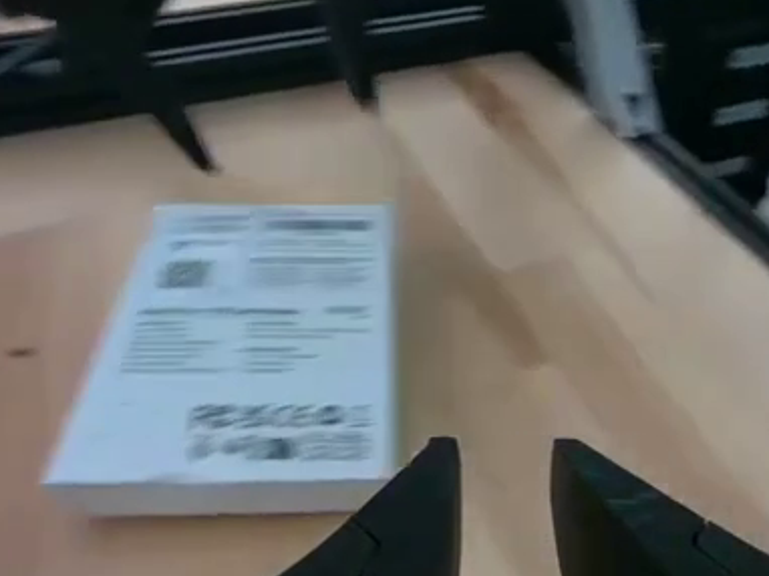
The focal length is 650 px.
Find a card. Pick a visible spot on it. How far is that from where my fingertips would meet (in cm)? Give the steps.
Where the fingertips would meet: pixel (508, 468), depth ≈ 11.0 cm
Card: pixel (244, 359), depth ≈ 18.6 cm
Forward = object depth − fingertip depth = 18.6 − 11.0 = 7.6 cm
Right of the fingertips ≈ -6.8 cm
Down from the fingertips ≈ -1.8 cm
Total distance = √(forward² + right² + down²) = √(7.6² + (-6.8)² + (-1.8)²) = 10.4 cm
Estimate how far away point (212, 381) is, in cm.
18.1
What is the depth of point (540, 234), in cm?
26.2
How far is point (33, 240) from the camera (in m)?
0.256
